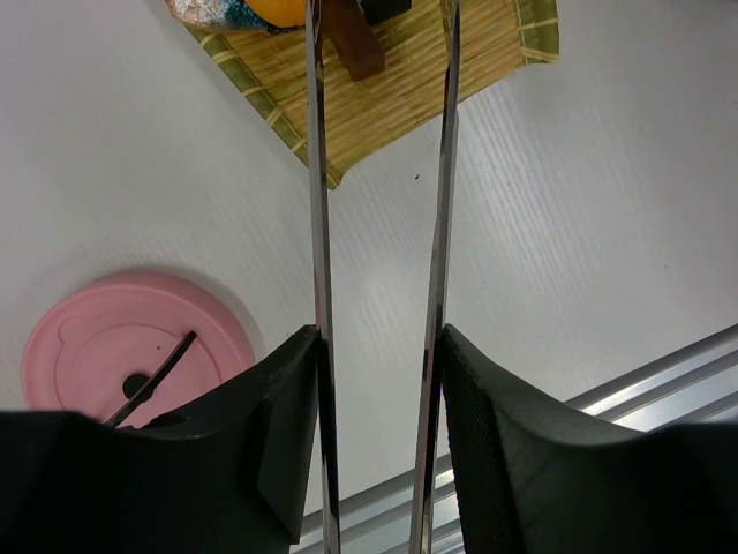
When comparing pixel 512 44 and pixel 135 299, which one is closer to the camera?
pixel 512 44

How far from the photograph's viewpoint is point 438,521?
30.5 cm

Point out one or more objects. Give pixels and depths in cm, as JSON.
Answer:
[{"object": "pink lid", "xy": [128, 352], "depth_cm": 24.2}, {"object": "yellow tray", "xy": [392, 104], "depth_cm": 21.4}]

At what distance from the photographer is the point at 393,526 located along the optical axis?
304mm

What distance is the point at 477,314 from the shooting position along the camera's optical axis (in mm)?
271

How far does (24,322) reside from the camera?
0.822ft

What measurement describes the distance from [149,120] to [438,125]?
150 millimetres

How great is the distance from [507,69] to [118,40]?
0.190 metres

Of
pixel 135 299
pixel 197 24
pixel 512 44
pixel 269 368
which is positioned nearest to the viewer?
pixel 269 368

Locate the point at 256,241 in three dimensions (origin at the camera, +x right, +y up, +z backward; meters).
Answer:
(-0.065, 0.020, -0.249)

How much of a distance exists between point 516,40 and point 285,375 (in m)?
0.189

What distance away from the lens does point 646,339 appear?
0.931 ft

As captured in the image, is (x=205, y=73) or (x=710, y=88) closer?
(x=205, y=73)

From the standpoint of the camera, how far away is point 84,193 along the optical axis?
236mm

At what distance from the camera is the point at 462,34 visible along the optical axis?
208 millimetres

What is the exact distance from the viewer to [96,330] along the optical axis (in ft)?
0.777

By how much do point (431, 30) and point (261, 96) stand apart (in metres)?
0.085

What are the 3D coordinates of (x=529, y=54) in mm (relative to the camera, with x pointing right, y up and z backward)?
(72, 104, -208)
